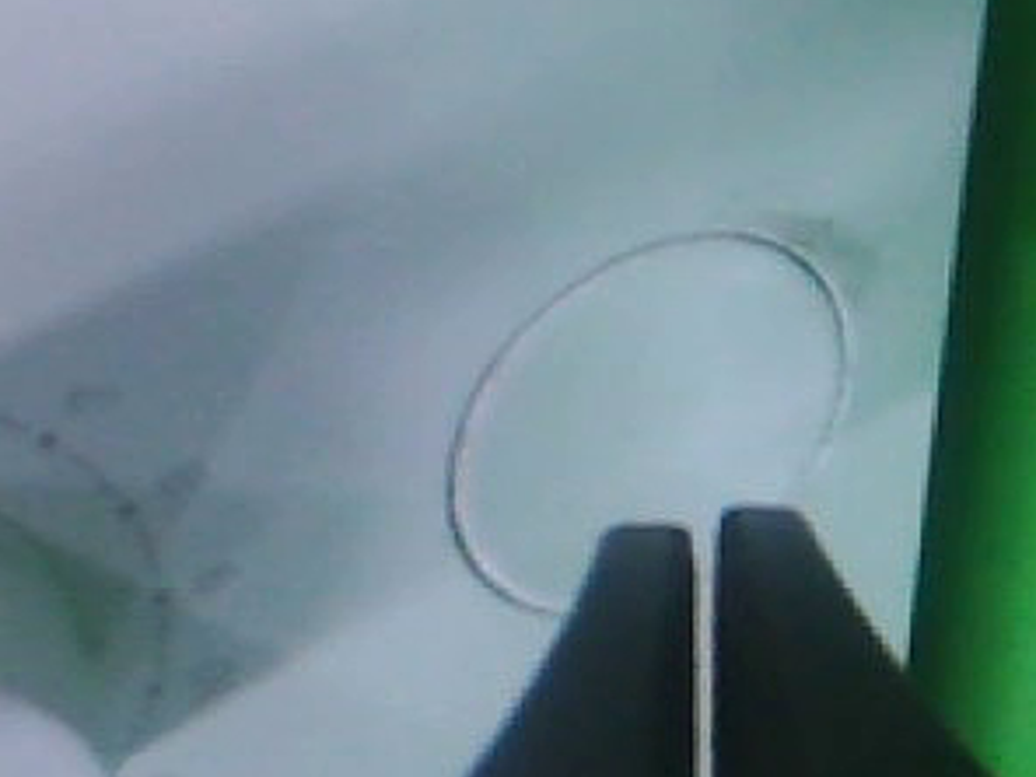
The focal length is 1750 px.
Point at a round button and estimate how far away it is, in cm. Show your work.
Position in the image: (656, 393)
Endpoints: (449, 504), (838, 313)
Size in the image = sqrt((838 - 449)^2 + (504 - 313)^2) = 433 px
Physical size ≈ 3.4 cm
Depth = focal length * physical size / size in the image = 1750 * 3.4 / 433 = 13.7 cm
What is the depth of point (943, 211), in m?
0.14
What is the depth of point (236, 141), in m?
0.11
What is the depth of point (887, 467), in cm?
15.2
